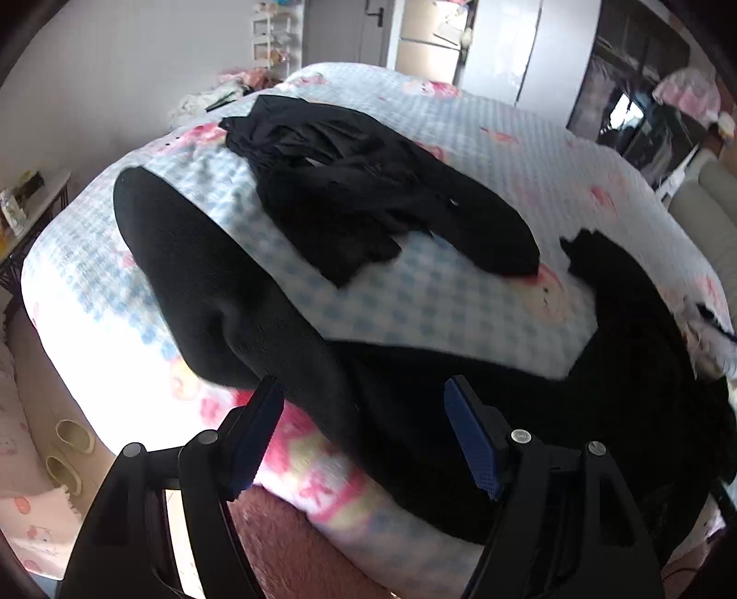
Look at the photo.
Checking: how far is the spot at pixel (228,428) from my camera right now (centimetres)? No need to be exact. 8 cm
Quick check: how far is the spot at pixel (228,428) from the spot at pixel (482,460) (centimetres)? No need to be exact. 8 cm
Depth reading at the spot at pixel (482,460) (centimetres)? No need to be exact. 7 cm
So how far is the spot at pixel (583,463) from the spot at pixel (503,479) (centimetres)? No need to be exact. 3 cm
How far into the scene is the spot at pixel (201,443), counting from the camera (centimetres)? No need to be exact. 7 cm
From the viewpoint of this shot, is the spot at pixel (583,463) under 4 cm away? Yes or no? no
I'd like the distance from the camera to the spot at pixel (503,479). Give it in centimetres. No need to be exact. 6 cm
